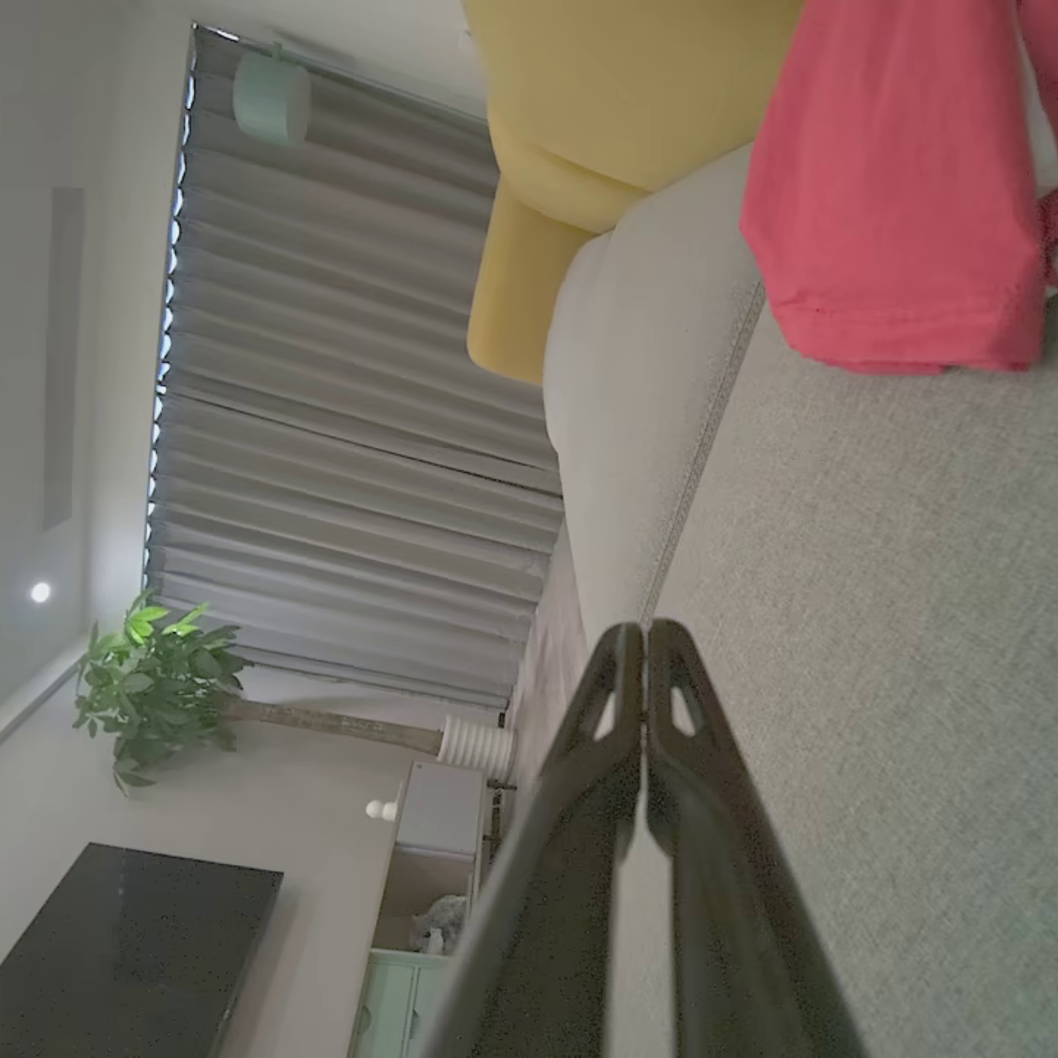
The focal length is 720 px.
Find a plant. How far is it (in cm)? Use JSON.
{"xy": [153, 684], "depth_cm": 310.4}
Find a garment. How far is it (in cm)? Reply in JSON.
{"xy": [901, 193], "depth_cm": 18.1}
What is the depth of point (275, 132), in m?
2.678
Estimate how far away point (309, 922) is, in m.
2.707
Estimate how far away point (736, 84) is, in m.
0.602
